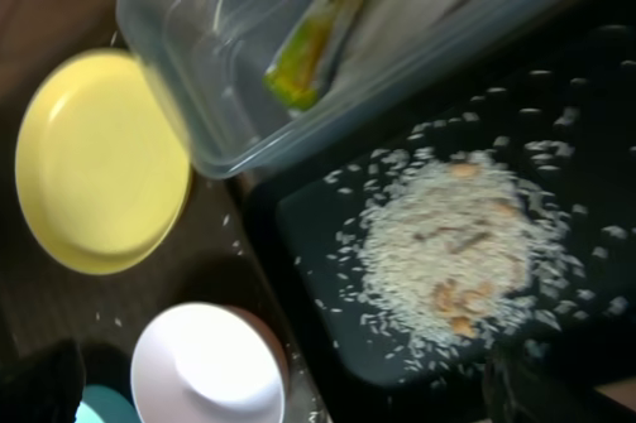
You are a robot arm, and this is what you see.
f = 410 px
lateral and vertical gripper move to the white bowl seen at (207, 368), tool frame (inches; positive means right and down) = -2.3, +6.8
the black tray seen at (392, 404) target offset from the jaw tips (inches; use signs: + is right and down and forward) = +3.1, +6.3, +5.3
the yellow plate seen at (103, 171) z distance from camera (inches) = 14.3
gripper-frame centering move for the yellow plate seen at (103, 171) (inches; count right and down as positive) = -6.2, +1.4
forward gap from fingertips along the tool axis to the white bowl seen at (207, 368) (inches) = 7.2
